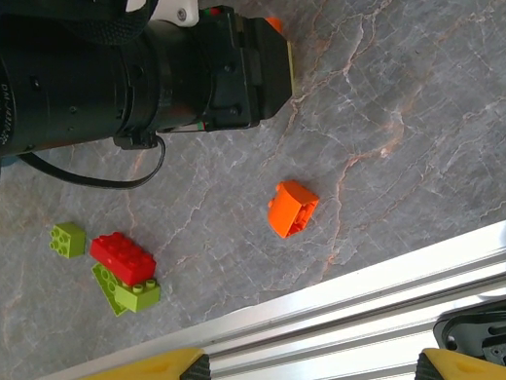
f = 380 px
Q1. After giving the photo a quarter turn to the left, is the gripper above or below the red brick at (122, 256)?
A1. above

Q2. Suppose the picture were reflected as in a mirror. Where would the red brick at (122, 256) sit relative to the gripper, left or right?
A2. right

